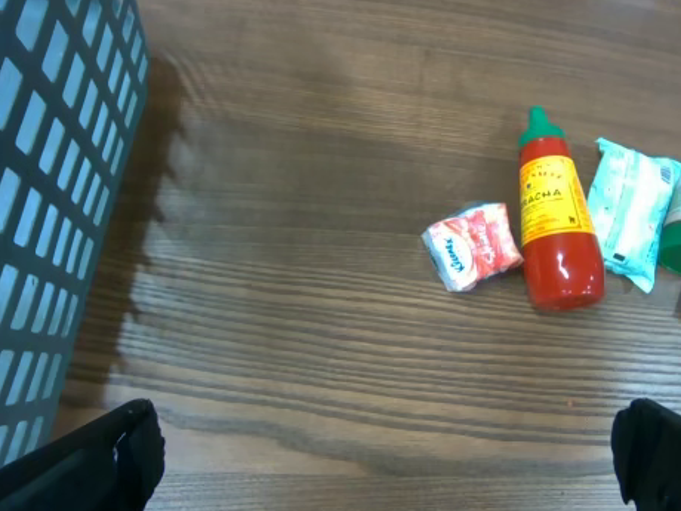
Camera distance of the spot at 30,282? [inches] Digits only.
10.4
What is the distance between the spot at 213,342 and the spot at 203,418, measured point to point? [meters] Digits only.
0.054
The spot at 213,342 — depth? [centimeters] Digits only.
37.0
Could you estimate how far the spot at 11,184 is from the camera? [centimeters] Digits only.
22.9
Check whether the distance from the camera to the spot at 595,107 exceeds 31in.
no
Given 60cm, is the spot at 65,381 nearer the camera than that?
yes
